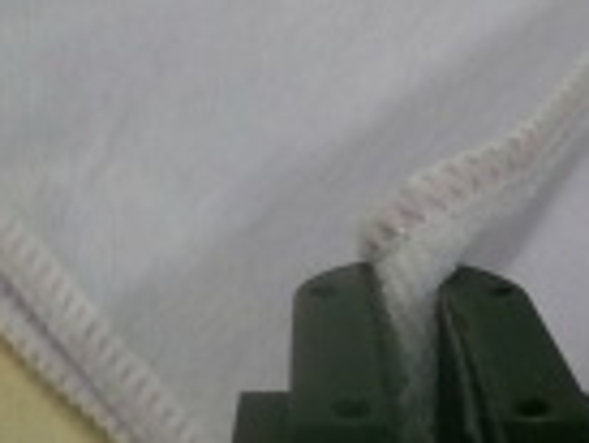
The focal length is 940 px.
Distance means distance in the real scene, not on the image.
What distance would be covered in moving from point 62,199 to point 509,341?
0.073 metres

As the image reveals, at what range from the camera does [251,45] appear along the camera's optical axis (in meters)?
0.168

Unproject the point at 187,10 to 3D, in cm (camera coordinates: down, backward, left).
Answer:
(-3.7, -17.0, 1.9)

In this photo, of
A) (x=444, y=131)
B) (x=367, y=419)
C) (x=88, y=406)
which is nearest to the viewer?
(x=367, y=419)

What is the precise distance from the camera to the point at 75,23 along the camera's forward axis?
0.536ft

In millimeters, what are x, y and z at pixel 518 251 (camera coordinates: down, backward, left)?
(5, -144, -35)

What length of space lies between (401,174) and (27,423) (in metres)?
0.070

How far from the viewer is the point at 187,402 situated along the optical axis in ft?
0.376

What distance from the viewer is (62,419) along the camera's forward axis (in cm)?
12.4

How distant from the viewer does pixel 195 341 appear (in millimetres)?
122

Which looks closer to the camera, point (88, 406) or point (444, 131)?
point (88, 406)

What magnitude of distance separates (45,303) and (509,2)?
4.42 inches

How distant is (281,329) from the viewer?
12.7 centimetres

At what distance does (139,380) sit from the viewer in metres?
0.113

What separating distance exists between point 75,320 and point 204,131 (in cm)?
4.6

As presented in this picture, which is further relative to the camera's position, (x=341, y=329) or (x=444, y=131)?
(x=444, y=131)

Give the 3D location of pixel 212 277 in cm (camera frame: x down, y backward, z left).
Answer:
(0.8, -13.0, 1.1)

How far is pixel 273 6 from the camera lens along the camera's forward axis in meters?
0.174

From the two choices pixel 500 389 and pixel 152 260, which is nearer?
pixel 500 389

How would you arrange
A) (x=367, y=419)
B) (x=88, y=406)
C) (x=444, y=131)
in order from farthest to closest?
(x=444, y=131) > (x=88, y=406) > (x=367, y=419)

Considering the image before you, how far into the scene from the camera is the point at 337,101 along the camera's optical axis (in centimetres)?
16.4

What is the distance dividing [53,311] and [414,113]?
0.248 feet

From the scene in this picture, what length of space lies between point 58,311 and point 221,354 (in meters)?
0.021
